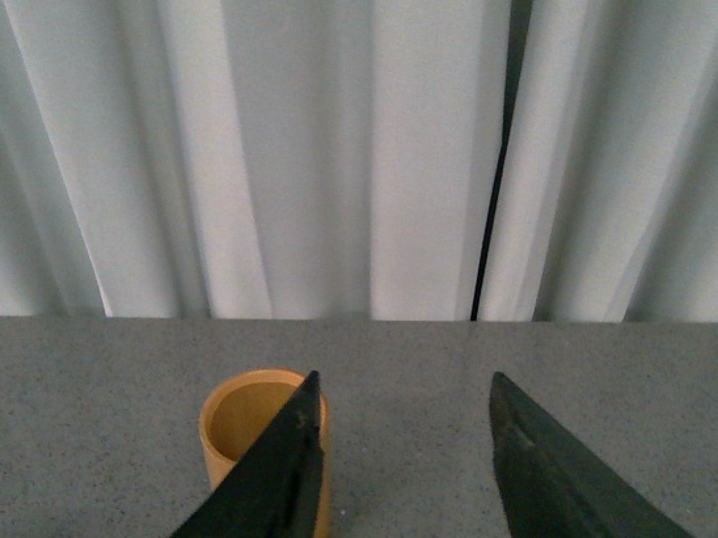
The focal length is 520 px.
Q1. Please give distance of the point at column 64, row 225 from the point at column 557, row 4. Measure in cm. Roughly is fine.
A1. The distance is about 57 cm.

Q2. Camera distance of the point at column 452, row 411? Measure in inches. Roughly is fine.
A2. Depth: 20 in.

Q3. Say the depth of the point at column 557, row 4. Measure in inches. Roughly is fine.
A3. Close to 16 in.

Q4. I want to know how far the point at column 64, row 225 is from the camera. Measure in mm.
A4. It's roughly 612 mm from the lens.

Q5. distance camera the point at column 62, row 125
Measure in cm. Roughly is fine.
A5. It's roughly 48 cm from the lens.

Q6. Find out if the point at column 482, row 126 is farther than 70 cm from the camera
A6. No

